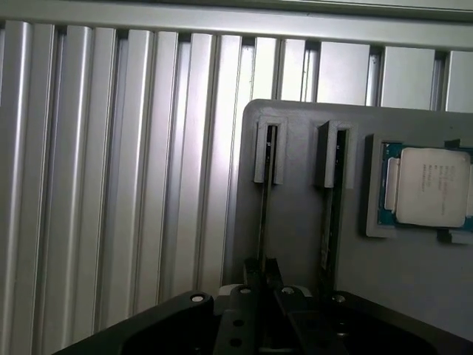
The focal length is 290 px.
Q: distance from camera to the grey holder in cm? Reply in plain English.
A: Somewhere near 17.3 cm.
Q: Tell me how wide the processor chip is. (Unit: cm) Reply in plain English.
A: Best guess: 4.4 cm.
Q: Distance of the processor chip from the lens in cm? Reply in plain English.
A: The depth is 15.6 cm.
